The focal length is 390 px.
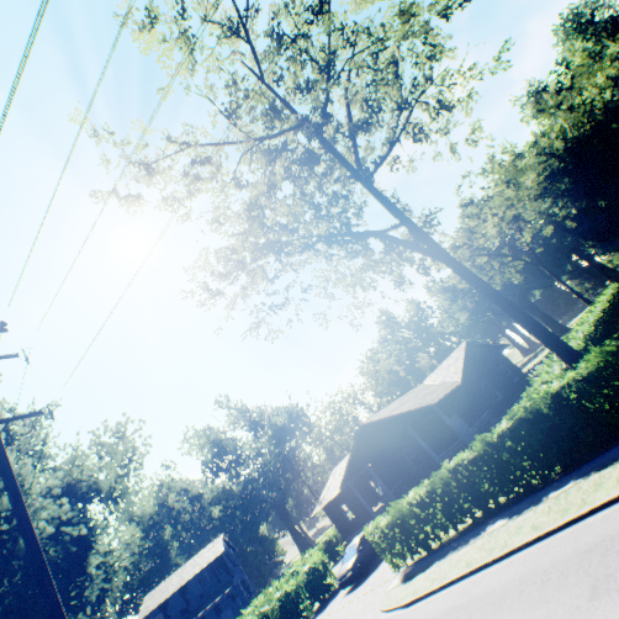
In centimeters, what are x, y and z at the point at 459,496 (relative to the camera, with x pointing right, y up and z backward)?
(585, -740, -1631)

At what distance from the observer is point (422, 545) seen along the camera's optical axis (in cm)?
1719

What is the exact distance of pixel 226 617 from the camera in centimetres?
4324

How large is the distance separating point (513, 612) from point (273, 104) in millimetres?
17788

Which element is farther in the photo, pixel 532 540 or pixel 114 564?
pixel 114 564

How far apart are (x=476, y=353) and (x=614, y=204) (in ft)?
86.2

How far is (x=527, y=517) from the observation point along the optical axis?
1254cm

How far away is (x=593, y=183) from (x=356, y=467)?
127 feet

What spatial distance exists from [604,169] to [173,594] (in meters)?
64.2

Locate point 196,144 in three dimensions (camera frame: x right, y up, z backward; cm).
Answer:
(-475, 686, -1600)

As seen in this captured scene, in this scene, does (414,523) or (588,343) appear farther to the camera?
(588,343)

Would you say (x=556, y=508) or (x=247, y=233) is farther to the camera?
(x=247, y=233)

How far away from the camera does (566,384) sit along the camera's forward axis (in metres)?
13.5

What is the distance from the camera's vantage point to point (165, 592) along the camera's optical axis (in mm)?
44244

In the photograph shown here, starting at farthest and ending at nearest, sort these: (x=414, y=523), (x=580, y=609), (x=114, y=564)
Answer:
1. (x=114, y=564)
2. (x=414, y=523)
3. (x=580, y=609)

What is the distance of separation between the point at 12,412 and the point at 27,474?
1042 cm

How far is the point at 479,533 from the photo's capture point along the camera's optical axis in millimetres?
14547

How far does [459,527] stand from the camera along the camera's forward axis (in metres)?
17.6

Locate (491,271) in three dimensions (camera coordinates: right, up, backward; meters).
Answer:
(30.02, 6.45, -69.14)

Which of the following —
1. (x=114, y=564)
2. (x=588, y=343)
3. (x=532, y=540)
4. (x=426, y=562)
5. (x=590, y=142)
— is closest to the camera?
(x=532, y=540)

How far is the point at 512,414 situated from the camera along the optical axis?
14349 mm

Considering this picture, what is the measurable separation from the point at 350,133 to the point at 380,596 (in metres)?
20.1

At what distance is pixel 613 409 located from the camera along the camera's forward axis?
12.7 meters
